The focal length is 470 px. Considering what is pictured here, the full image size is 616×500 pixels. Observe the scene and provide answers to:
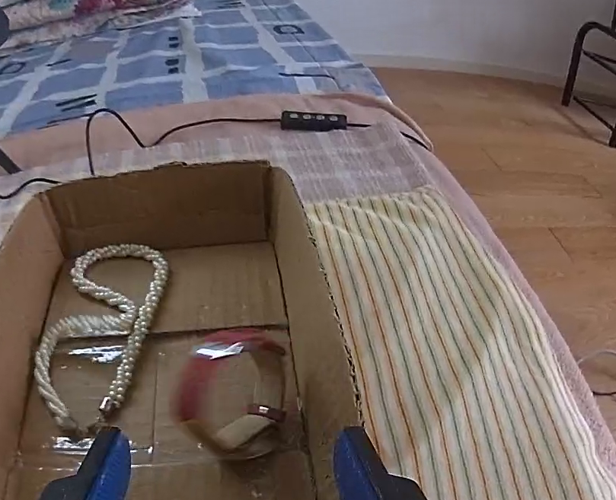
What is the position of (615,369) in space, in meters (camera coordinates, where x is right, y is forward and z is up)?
(0.541, 0.666, -0.178)

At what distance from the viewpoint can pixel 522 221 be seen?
3.157ft

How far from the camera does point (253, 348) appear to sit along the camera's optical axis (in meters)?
0.256

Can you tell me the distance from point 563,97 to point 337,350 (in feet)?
6.062

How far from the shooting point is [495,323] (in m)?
0.279

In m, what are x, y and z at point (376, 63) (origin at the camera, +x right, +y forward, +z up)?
(0.272, 1.651, 0.698)

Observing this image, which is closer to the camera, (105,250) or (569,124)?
(105,250)

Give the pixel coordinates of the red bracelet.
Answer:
(233, 387)

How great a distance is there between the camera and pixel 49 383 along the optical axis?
22.6 centimetres

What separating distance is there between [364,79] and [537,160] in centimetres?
78.3

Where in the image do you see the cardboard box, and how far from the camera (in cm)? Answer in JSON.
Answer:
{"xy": [164, 206], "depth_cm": 30.2}

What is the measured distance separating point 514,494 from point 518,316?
0.119 metres

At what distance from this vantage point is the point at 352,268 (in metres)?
0.313

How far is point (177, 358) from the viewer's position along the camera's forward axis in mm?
248

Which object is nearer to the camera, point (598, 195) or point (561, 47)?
point (598, 195)

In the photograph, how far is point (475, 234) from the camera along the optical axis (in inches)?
14.95

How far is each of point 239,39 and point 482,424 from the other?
81.5 cm

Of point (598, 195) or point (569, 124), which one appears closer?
point (598, 195)

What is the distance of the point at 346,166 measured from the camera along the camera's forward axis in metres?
0.422
